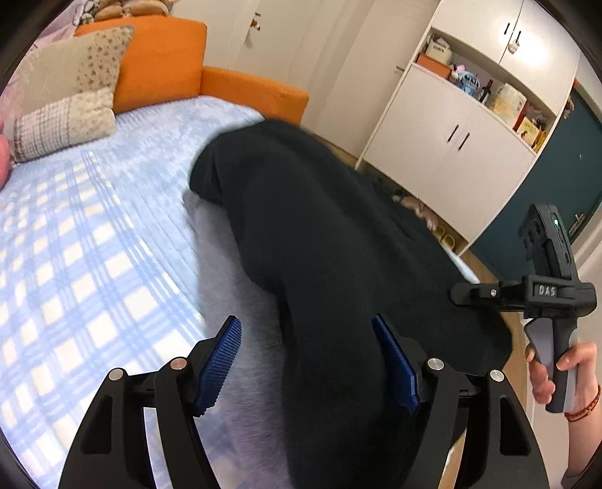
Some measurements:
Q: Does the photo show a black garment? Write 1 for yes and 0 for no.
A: 1
